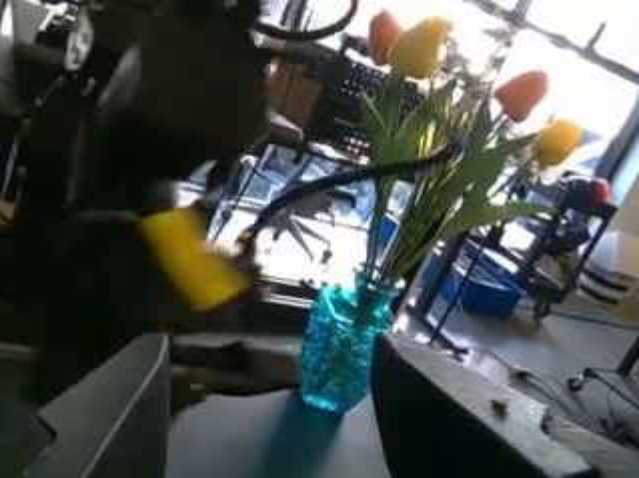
Estimate, in the real 3D scene, the distance from the spot at pixel 633,165 to the spot at pixel 319,129. Give it in feet. Tell me briefly.
~11.8 ft
Find the distance between the spot at pixel 165,233 and the camera. Give it in feet. Tell me briefly.
Estimated at 0.8 ft.
Determine the distance from the spot at pixel 331,335 to the spot at pixel 165,233. Give it in feet. Tell me briefly.
Around 1.1 ft.
Where along the depth axis is the spot at pixel 403,127, counting from the camera (feet)? Tell me briefly.
The camera is 1.7 ft from the spot at pixel 403,127.
Depth order question: does the spot at pixel 319,129 come after the spot at pixel 559,381 going away from the camera?
No.
How far is the spot at pixel 633,165 from where the picture was taken (feet)? Tell me briefly.
About 17.2 ft.
Range to the spot at pixel 543,241 (feet)? Tell me briefly.
Depth: 14.2 ft.
